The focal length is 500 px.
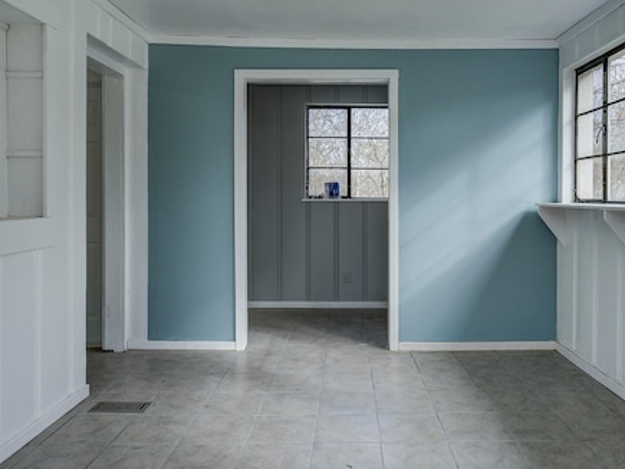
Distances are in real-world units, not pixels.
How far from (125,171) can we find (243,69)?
123cm

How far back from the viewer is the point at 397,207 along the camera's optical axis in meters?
3.98

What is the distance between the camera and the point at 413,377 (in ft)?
11.3

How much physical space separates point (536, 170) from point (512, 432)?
216cm

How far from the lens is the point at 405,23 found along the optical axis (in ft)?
11.5

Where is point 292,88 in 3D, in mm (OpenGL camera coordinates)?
(-216, 1644, -5535)

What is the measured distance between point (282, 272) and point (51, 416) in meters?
3.12

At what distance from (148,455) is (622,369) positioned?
2.73 metres

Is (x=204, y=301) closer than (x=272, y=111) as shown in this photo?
Yes

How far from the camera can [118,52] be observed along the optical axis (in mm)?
3536

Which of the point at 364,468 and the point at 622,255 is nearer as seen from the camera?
the point at 364,468

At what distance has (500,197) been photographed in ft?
12.9

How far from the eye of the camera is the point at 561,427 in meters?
2.63

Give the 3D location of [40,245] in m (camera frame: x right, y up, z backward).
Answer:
(-1.39, -0.05, -2.70)

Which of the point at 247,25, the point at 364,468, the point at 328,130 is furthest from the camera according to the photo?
the point at 328,130

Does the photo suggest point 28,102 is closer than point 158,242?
Yes

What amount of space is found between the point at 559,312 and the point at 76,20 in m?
3.99

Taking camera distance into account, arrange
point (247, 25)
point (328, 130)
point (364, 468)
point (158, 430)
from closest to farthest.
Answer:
point (364, 468)
point (158, 430)
point (247, 25)
point (328, 130)

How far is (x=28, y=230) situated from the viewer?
2602 mm

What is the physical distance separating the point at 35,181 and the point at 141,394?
1442mm

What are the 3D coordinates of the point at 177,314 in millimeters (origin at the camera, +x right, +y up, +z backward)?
(-1072, -632, -4151)

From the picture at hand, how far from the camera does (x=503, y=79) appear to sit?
152 inches

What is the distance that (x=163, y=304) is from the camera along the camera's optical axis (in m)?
4.15
